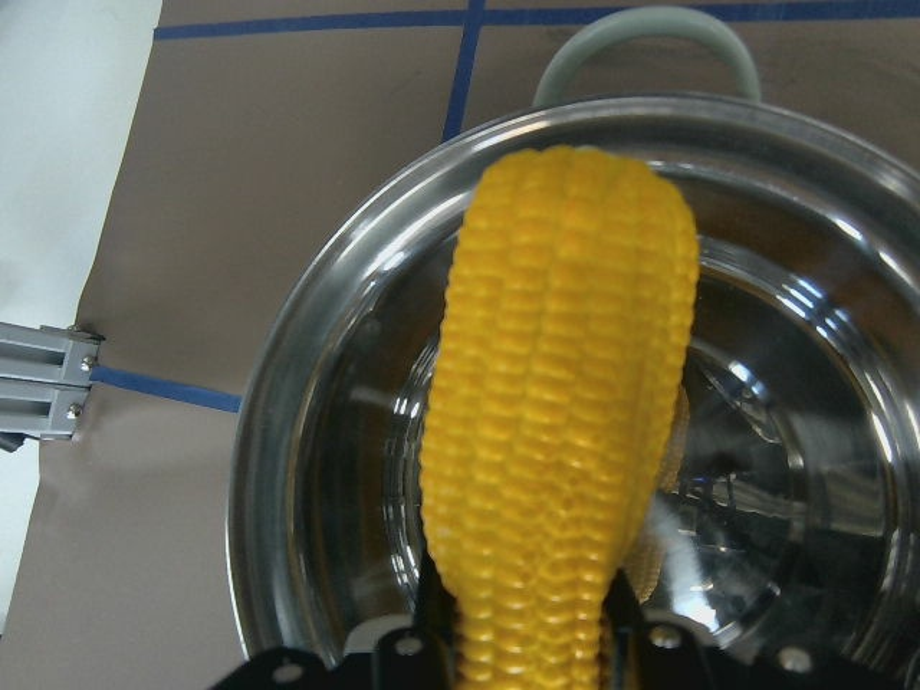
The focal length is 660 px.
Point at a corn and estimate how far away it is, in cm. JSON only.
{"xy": [572, 286], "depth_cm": 14.2}
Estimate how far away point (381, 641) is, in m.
0.114
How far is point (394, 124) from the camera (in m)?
0.376
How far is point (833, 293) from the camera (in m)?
0.210
